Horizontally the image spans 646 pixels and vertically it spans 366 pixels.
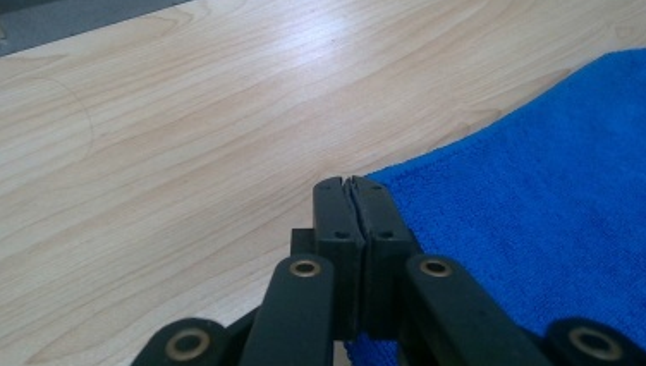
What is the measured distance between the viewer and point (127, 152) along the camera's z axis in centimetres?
18.5

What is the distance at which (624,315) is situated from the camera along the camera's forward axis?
157 mm

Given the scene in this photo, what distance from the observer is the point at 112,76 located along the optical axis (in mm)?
213

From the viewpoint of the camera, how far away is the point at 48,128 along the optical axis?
0.19 m

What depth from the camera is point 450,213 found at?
0.18 meters

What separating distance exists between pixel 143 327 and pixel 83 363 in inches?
0.91

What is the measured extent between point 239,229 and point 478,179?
120 millimetres

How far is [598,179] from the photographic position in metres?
0.20

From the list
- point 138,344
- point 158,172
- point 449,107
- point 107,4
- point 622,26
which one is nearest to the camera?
point 138,344

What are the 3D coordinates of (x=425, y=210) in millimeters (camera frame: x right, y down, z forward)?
(48, 13, 178)

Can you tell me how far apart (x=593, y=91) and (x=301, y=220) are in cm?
19.8

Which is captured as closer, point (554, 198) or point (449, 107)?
point (554, 198)

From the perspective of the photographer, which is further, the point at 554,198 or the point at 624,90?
the point at 624,90

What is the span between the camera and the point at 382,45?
24.9cm

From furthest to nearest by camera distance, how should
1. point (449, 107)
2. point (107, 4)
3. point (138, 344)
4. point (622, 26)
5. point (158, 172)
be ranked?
point (107, 4) > point (622, 26) > point (449, 107) > point (158, 172) > point (138, 344)

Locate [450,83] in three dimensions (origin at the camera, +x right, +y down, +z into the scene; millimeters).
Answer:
(79, -62, 234)

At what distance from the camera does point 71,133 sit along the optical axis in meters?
0.19

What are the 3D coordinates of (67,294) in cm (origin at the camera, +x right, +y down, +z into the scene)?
(-10.3, 4.5, 14.5)

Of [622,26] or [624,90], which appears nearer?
[624,90]

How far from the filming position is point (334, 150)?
0.20 m

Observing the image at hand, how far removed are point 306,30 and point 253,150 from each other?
0.351 ft

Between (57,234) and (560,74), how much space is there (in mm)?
301
